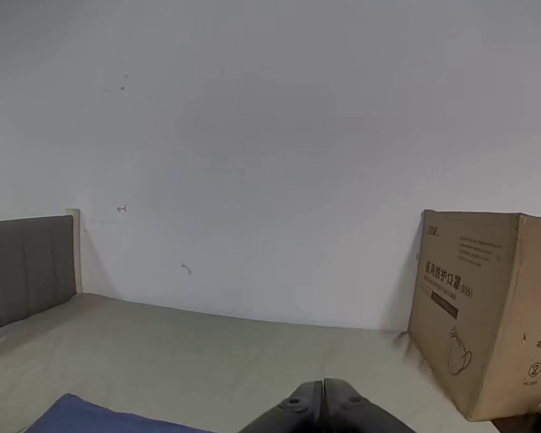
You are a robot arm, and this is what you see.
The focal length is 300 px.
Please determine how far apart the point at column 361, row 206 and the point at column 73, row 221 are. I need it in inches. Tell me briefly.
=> Roughly 50.1 inches.
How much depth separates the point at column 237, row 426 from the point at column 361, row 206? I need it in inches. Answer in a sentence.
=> The gap is 22.7 inches.
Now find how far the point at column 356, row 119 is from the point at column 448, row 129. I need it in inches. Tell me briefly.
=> 14.7 inches
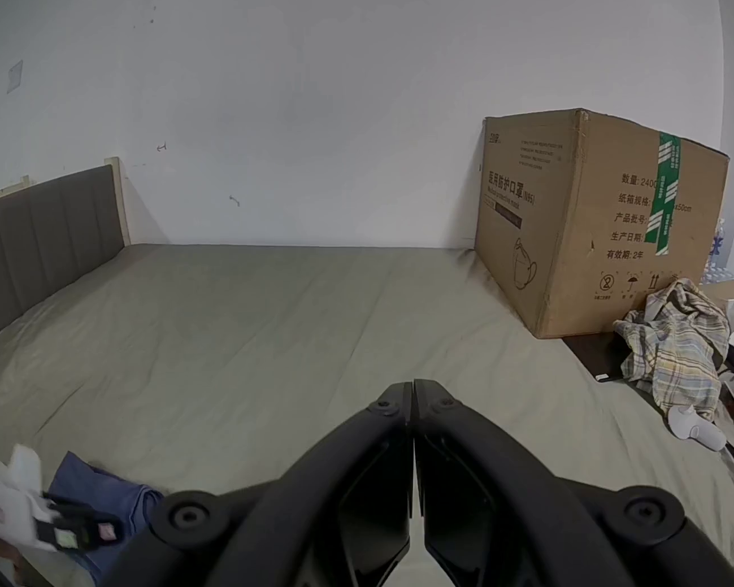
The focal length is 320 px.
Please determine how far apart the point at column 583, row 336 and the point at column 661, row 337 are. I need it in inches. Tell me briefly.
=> Roughly 8.3 inches.
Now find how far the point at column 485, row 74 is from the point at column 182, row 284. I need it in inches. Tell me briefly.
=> 46.9 inches
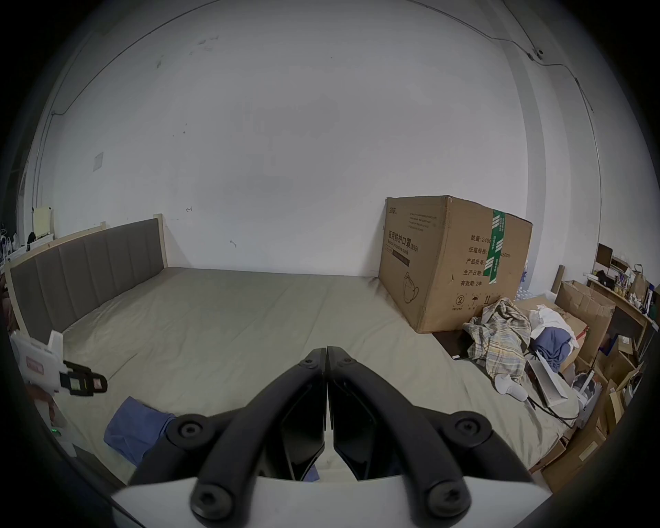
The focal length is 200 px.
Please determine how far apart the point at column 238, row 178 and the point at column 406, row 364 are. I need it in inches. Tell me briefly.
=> Roughly 47.8 inches.
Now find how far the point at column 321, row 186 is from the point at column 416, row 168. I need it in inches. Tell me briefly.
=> 23.1 inches
